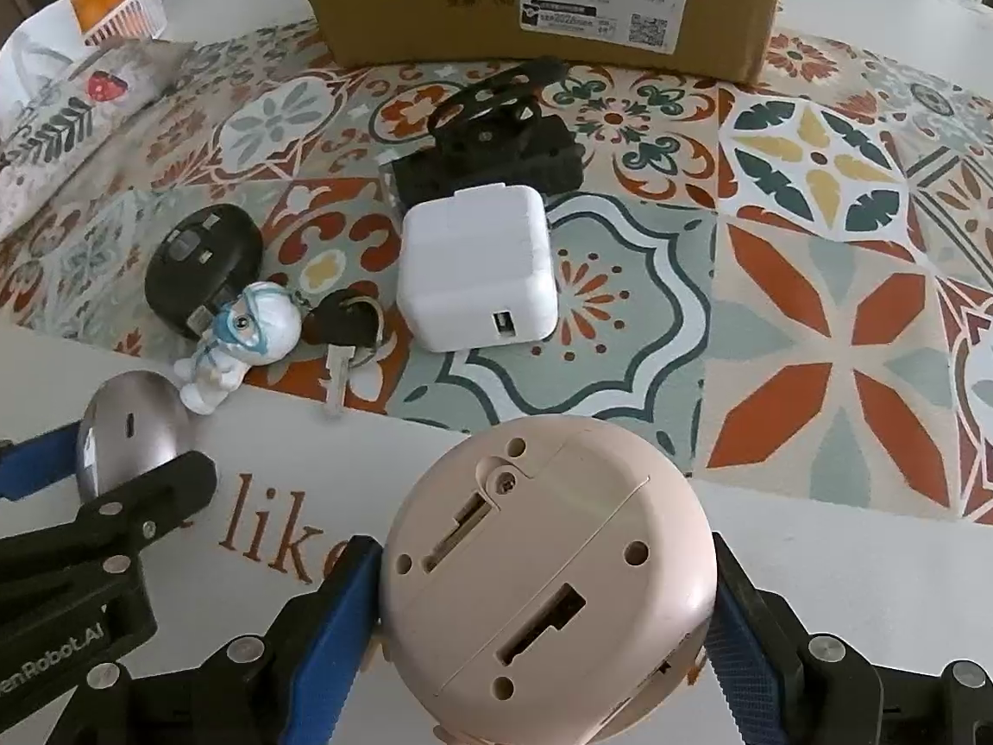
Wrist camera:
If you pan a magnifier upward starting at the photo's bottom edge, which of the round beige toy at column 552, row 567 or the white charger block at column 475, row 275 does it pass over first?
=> the round beige toy
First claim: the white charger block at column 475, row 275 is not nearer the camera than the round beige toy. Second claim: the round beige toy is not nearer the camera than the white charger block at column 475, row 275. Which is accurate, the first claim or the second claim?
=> the first claim
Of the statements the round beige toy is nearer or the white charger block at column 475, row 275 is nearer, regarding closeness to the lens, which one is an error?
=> the white charger block is nearer
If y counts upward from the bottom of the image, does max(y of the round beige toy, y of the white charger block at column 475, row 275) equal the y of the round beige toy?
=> no
